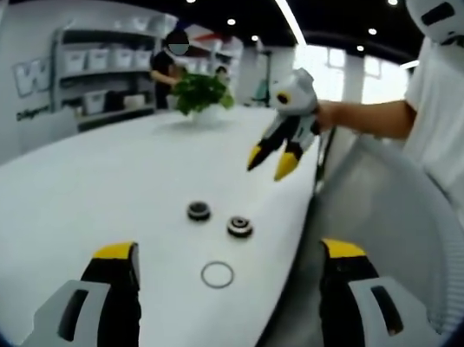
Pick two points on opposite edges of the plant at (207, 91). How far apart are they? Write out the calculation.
Real span ≈ 27.0 cm
Edges: (175, 96), (227, 88)
Apparent span = √((227 - 175)² + (96 - 88)²) = 53 px
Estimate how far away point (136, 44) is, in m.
2.202
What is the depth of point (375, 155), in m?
0.243
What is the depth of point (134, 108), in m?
2.281
